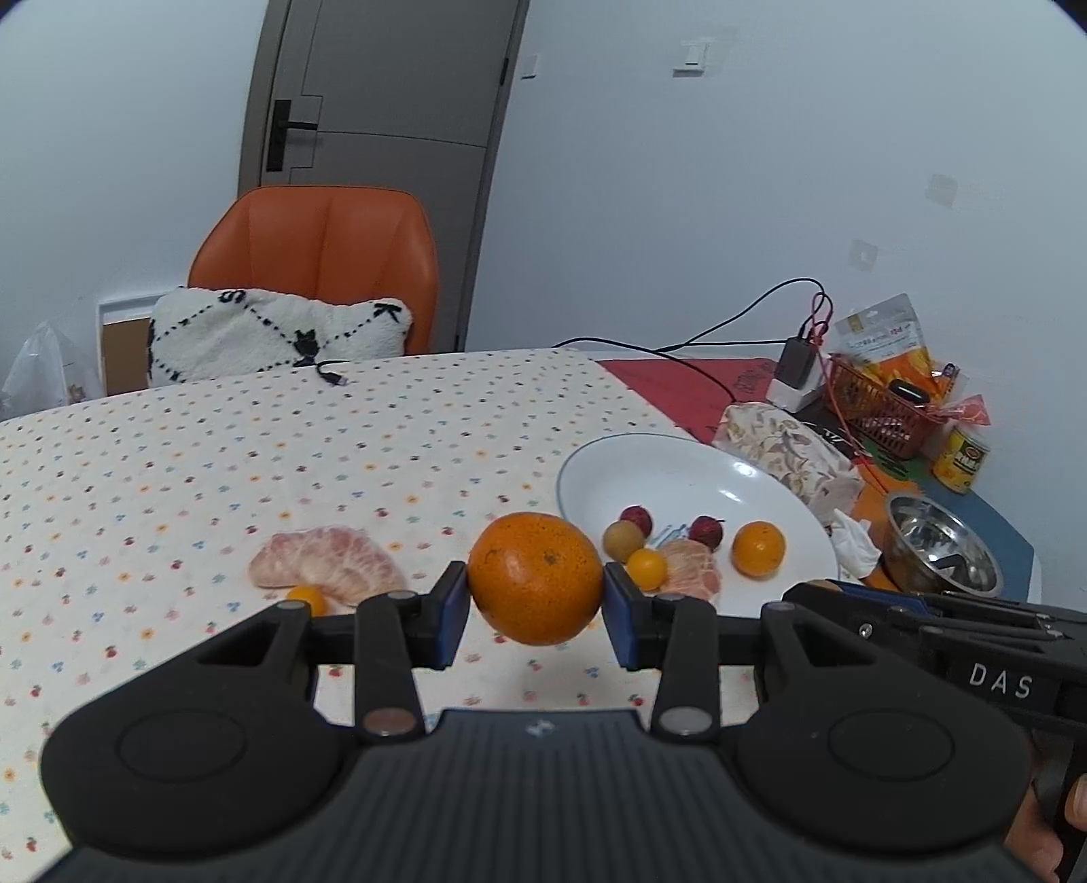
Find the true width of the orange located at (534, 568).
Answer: Roughly 3.8 cm.
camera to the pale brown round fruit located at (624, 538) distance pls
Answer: Depth: 30.7 cm.
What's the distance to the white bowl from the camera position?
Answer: I'd estimate 39.7 cm.
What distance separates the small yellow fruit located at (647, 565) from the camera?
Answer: It's roughly 29.0 cm from the lens.
